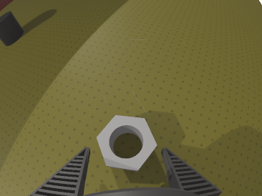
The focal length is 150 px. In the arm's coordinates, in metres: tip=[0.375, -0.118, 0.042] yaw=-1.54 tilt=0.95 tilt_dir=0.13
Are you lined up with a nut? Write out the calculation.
Nut: pixel (122, 128)
Spot straight below the gripper: (127, 153)
Error right in the image ≈ -0.002 m
Error up in the image ≈ 0.017 m
Image right, in the arm's axes = (cos(yaw), sin(yaw)) = (cos(-1.54), sin(-1.54)) = (0.031, -1.000)
Image up, in the arm's axes = (-sin(yaw), cos(yaw)) = (1.000, 0.031)
Move = error right × image right + error up × image up = -0.002 × (0.031, -1.000) + 0.017 × (1.000, 0.031) = (0.017, 0.003) m
Target = tip + move = (0.375, -0.118) + (0.017, 0.003) = (0.392, -0.115) m
Length of the move = √(0.017² + 0.003²) = 0.017 m
Lined up (within 0.02 m)? 0.017 < 0.02, so yes
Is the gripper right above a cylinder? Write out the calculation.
Cylinder: pixel (7, 28)
Spot straight below the gripper: (127, 153)
Error right in the image ≈ -0.205 m
Error up in the image ≈ 0.201 m
Image right, in the arm's axes = (cos(yaw), sin(yaw)) = (cos(-1.54), sin(-1.54)) = (0.031, -1.000)
Image up, in the arm's axes = (-sin(yaw), cos(yaw)) = (1.000, 0.031)
Move = error right × image right + error up × image up = -0.205 × (0.031, -1.000) + 0.201 × (1.000, 0.031) = (0.195, 0.211) m
Target = tip + move = (0.375, -0.118) + (0.195, 0.211) = (0.570, 0.093) m
Length of the move = √(0.195² + 0.211²) = 0.287 m
Lined up (within 0.02 m)? 0.287 ≥ 0.02, so no
